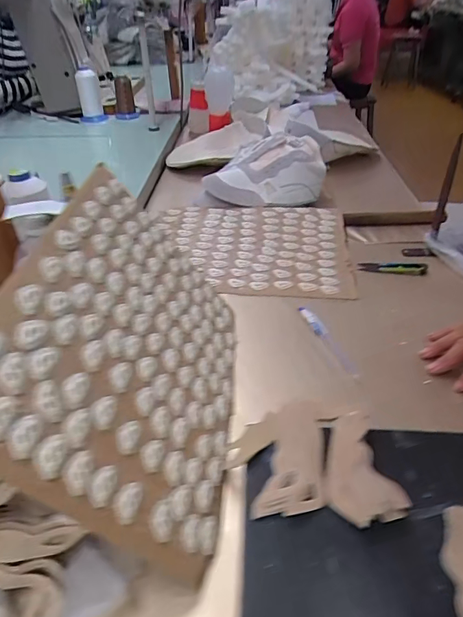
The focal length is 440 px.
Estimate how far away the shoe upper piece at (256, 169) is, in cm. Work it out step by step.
Edges: (203, 178), (325, 177)
Real size parallel to the image plane ≈ 23.1 cm
Size in pixels = √((325 − 203)² + (178 − 177)²) = 122 px
Depth = focal length × real size / size in pixels = 440 × 23.1 / 122 = 83.3 cm
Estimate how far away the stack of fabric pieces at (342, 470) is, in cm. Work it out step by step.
Edges: (228, 468), (395, 482)
Real size parallel to the image plane ≈ 14.2 cm
Size in pixels = √((395 − 228)² + (482 − 468)²) = 168 px
Depth = focal length × real size / size in pixels = 440 × 14.2 / 168 = 37.2 cm
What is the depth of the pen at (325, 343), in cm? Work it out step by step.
Edges: (302, 306), (357, 380)
Real size parallel to the image plane ≈ 11.0 cm
Size in pixels = √((357 − 302)² + (380 − 306)²) = 92 px
Depth = focal length × real size / size in pixels = 440 × 11.0 / 92 = 52.6 cm
